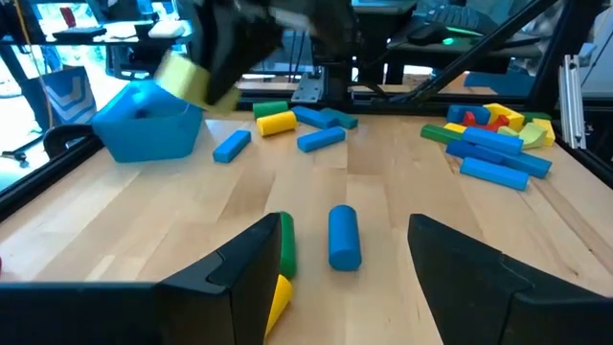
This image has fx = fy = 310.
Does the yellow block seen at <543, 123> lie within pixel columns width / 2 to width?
yes
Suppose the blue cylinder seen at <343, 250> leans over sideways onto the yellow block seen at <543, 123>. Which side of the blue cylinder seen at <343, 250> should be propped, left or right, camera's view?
right
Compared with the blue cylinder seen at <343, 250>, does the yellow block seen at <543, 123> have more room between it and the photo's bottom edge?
yes
